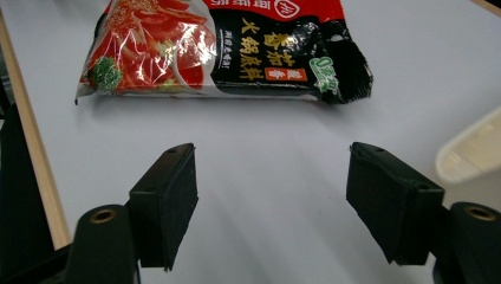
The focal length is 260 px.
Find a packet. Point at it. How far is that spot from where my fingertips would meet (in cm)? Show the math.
Where the fingertips would meet: pixel (270, 156), depth: about 11.2 cm
Packet: pixel (223, 49), depth: about 20.3 cm
Ahead = object depth - fingertip depth = 20.3 - 11.2 = 9.1 cm
Right of the fingertips: about -2.9 cm
Down from the fingertips: about -8.0 cm
Total distance = sqrt(ahead^2 + right^2 + down^2) = sqrt(9.1^2 + (-2.9)^2 + (-8.0)^2) = 12.5 cm
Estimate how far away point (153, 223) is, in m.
0.068
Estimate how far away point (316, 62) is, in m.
0.215
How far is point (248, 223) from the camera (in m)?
0.168
